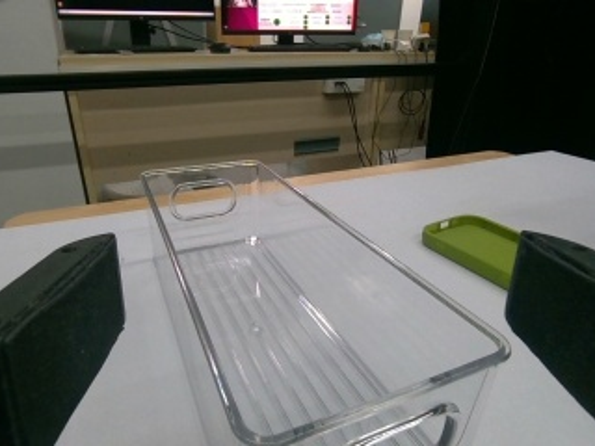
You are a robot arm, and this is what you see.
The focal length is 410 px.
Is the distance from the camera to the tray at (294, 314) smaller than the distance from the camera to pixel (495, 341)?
nope
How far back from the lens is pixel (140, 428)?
around 18.9 cm
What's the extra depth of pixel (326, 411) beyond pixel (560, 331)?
around 12.0 cm
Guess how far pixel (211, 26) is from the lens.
around 184.8 cm
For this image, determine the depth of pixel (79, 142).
around 129.3 cm
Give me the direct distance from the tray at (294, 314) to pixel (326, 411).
around 7.8 cm
